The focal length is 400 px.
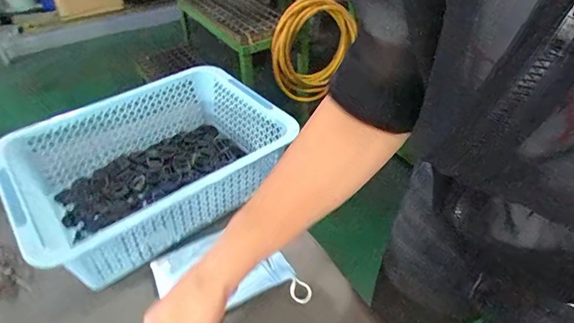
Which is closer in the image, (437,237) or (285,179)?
(285,179)

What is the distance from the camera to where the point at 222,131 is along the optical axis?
0.80 metres

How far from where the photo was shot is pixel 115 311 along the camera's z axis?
1.738ft

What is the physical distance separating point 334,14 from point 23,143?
3.778 feet

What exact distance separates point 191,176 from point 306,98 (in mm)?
1062

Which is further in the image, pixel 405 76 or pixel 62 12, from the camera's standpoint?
pixel 62 12

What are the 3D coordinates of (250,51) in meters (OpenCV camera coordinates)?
(-0.136, -0.408, 1.460)

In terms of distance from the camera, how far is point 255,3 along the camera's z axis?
236.2cm

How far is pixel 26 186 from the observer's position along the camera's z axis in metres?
0.64

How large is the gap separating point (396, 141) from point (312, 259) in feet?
0.80

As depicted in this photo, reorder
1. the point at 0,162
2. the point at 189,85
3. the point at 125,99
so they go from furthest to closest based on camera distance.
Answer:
the point at 189,85 > the point at 125,99 > the point at 0,162

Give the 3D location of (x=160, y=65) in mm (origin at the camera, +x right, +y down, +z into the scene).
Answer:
(-669, -508, 2096)

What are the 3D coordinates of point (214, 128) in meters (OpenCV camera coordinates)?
(-0.147, -0.067, 0.804)

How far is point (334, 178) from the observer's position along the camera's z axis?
13.93 inches

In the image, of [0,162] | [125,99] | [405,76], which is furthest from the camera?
[125,99]

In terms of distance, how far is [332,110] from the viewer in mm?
361

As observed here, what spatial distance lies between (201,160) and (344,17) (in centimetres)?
101.5

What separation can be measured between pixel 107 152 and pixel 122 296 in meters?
0.28

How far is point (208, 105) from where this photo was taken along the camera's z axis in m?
0.78

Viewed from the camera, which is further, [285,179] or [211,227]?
[211,227]

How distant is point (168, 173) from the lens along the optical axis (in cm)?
69.5

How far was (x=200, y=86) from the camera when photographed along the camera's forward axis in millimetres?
774

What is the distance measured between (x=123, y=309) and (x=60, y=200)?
0.801ft
